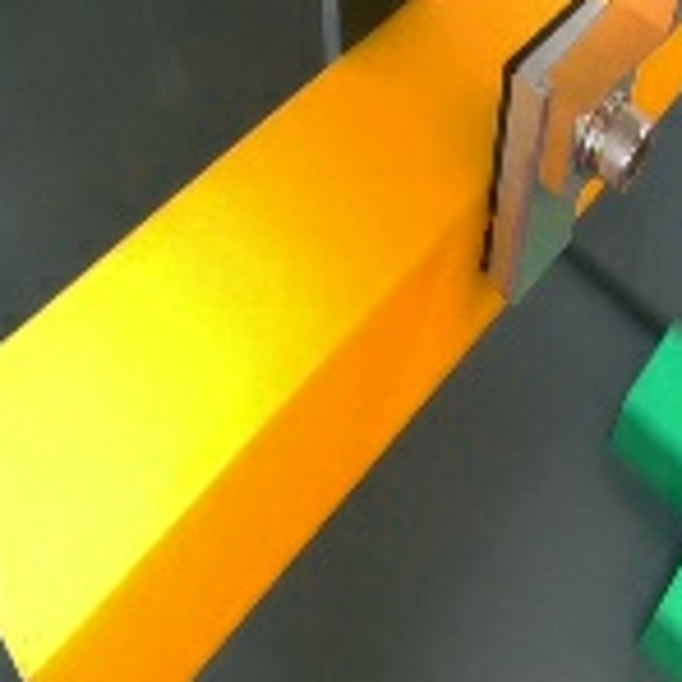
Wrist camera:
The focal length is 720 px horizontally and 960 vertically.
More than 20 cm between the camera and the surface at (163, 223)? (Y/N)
N.
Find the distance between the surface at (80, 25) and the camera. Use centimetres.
27.7 cm.
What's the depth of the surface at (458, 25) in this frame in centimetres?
15.7 cm.
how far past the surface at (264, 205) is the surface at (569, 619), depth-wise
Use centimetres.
17.2 cm.
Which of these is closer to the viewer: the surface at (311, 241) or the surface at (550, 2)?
The surface at (311, 241).
